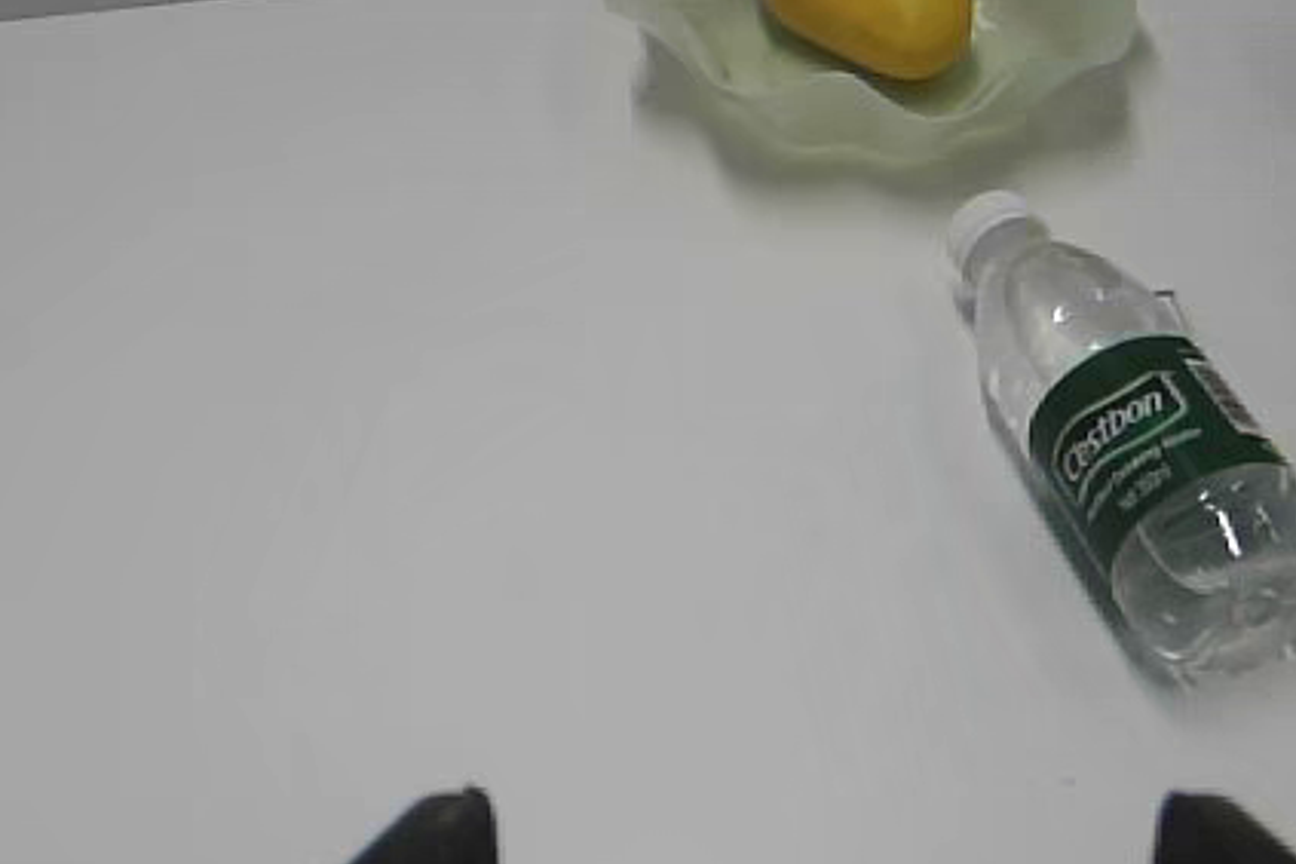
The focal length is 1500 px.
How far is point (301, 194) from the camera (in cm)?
57.8
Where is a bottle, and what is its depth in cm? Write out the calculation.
Position in the image: (1220, 559)
Endpoints: (1041, 479), (1213, 372)
Size in the image = √((1213 - 1041)² + (479 - 372)²) = 203 px
Actual size ≈ 5.5 cm
Depth = focal length · actual size / size in the image = 1500 · 5.5 / 203 = 40.6 cm
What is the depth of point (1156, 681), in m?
0.42
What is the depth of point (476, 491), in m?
0.47
